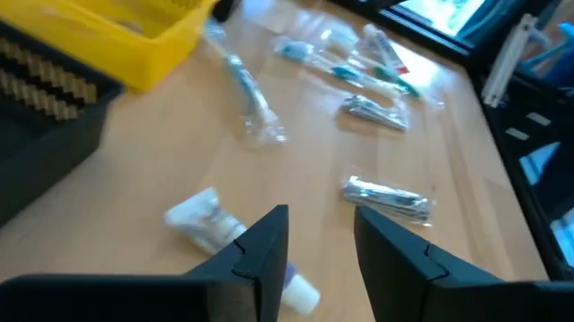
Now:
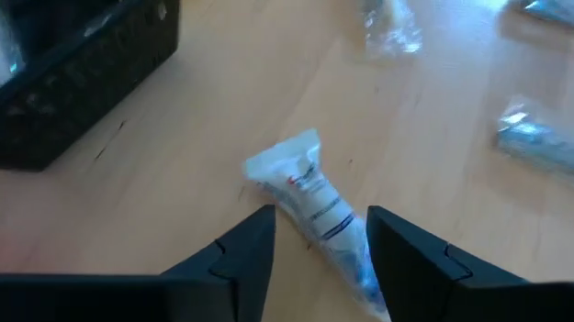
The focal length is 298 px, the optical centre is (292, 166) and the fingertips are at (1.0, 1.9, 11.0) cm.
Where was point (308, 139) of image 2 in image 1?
[209, 194]
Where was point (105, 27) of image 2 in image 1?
[58, 137]
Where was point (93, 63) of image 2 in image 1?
[41, 162]
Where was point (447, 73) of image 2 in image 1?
[305, 154]
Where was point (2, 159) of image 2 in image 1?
out of view
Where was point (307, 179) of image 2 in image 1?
[214, 214]
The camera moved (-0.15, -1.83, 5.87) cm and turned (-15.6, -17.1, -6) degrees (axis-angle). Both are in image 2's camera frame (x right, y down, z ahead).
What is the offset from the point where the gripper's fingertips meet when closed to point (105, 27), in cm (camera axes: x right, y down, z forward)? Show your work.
Match in image 1: (58, 137)
Lens distortion: small
Without the rotation = (58, 137) rotated by (15.6, 17.1, 6) degrees = (175, 44)
Parallax in x = 175 - 105 = 70 px
Pixels from centre = 175 - 292 = -117 px
Depth = (focal length · move right - pixels from centre · move ahead) / parallax = (298 · (-0.15) - (-117) · 5.87) / 70 = (-44.7 - (-686.79)) / 70 = 642.09 / 70 = 9.2 cm
Right of the camera = (x - centre x) · depth / focal length = (105 - 292) · 9.2 / 298 = -5.8 cm
Down from the camera = (y - centre y) · depth / focal length = (27 - 166) · 9.2 / 298 = -4.3 cm
Offset = (right, down, depth) - fingertips = (-5.8, -4.3, 9.2) - (1.0, 1.9, 11.0) = (-6.8, -6.2, -1.8) cm
Would closing now pinch that exact spot? no
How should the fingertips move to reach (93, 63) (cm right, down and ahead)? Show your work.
Match in image 1: (41, 162)
Lens distortion: small
Without the rotation = (41, 162) rotated by (15.6, 17.1, 6) degrees = (163, 67)
Parallax in x = 163 - 93 = 70 px
Pixels from centre = 163 - 292 = -129 px
Depth = (focal length · move right - pixels from centre · move ahead) / parallax = (298 · (-0.15) - (-129) · 5.87) / 70 = (-44.7 - (-757.23)) / 70 = 712.53 / 70 = 10.2 cm
Right of the camera = (x - centre x) · depth / focal length = (93 - 292) · 10.2 / 298 = -6.8 cm
Down from the camera = (y - centre y) · depth / focal length = (63 - 166) · 10.2 / 298 = -3.5 cm
Offset = (right, down, depth) - fingertips = (-6.8, -3.5, 10.2) - (1.0, 1.9, 11.0) = (-7.8, -5.4, -0.8) cm
Would closing now pinch that exact spot? no
